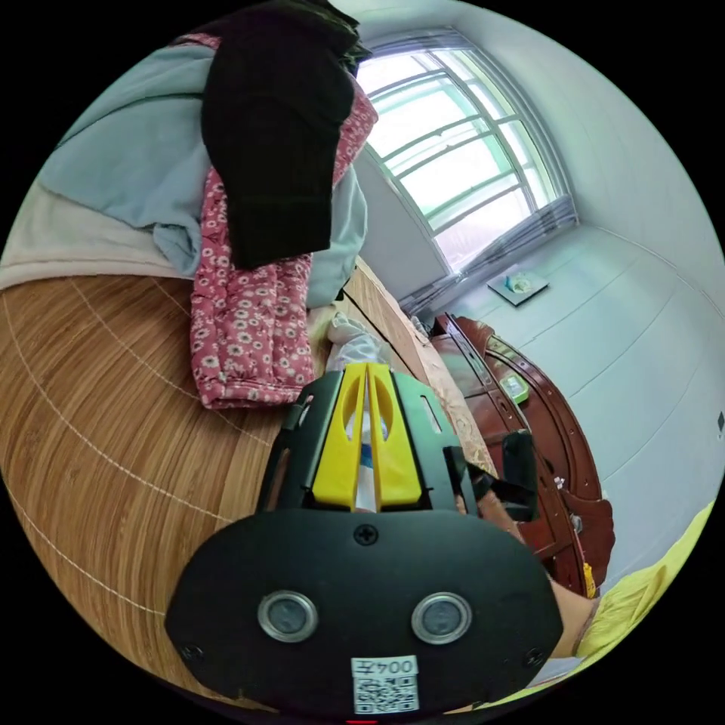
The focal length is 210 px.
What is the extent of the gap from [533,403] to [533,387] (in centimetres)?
13.8

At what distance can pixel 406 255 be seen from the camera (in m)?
2.305

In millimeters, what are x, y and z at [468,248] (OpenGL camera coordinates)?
(1330, 1581, -2340)

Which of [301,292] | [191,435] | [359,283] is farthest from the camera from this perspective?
[359,283]

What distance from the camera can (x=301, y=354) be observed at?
0.246 meters

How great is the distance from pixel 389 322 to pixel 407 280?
67.13 inches

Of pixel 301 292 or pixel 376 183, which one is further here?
pixel 376 183

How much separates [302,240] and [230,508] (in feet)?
1.000

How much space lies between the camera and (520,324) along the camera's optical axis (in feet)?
5.860

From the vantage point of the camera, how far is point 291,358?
0.229 m

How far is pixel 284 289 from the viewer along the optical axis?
0.240 m

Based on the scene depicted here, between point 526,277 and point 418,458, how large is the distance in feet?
9.631

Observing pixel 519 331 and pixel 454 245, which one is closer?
pixel 519 331

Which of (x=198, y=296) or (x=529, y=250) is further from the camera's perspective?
(x=529, y=250)

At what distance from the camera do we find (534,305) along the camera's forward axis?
1.777m

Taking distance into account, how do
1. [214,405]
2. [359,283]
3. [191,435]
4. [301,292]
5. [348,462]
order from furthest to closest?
1. [359,283]
2. [301,292]
3. [214,405]
4. [191,435]
5. [348,462]

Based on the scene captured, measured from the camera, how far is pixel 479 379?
1.519 m

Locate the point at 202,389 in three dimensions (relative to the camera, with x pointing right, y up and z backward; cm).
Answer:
(-13.1, -1.6, -14.1)

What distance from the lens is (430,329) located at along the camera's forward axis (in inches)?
91.10

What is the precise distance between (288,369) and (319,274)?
0.228 metres

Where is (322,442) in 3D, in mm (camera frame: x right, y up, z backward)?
(-17, -27, -76)

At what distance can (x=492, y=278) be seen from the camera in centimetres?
236.2

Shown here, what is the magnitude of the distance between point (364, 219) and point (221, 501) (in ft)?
1.985
